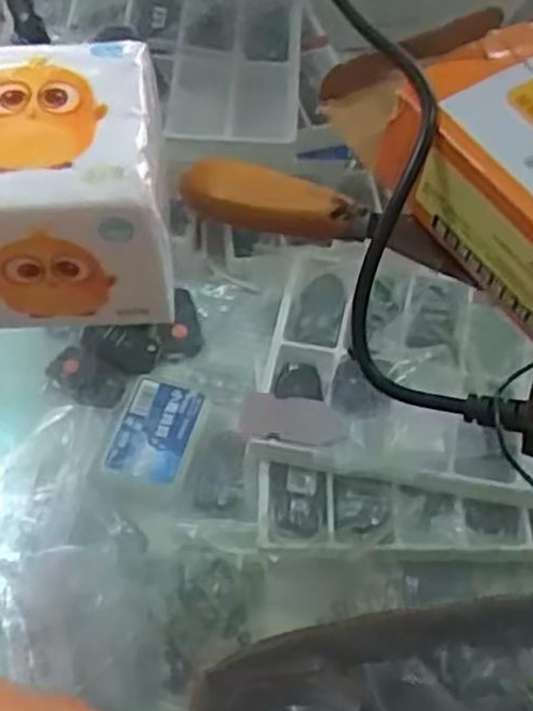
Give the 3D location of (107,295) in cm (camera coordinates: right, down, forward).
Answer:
(-6.0, -2.3, 30.9)

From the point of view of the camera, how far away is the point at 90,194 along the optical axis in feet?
0.896

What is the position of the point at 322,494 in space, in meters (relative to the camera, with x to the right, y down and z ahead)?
(0.040, 0.100, 0.573)

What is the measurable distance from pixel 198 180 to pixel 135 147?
0.215 ft

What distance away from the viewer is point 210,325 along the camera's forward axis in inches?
27.59

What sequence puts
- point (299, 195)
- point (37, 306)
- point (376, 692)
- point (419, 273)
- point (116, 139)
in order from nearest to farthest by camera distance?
point (116, 139), point (37, 306), point (299, 195), point (376, 692), point (419, 273)

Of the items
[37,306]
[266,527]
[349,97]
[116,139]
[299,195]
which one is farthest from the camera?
[266,527]

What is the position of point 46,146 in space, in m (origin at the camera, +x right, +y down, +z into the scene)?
(-0.075, -0.071, 0.282)

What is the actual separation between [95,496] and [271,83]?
35.4cm

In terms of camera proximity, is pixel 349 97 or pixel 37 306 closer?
pixel 37 306

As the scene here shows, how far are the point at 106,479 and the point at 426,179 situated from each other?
361 millimetres

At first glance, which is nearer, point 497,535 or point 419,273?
point 497,535

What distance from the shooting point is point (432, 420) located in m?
0.570

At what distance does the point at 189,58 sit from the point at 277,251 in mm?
169

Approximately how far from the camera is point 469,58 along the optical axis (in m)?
0.339

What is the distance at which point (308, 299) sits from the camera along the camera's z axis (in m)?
0.632

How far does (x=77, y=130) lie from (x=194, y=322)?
401 millimetres

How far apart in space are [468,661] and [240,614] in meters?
0.155

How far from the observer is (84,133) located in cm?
28.4

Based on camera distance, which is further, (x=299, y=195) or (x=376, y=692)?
(x=376, y=692)

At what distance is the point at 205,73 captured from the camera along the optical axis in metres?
0.663

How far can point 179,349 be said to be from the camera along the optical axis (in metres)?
0.677

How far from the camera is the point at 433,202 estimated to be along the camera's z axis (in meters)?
0.339
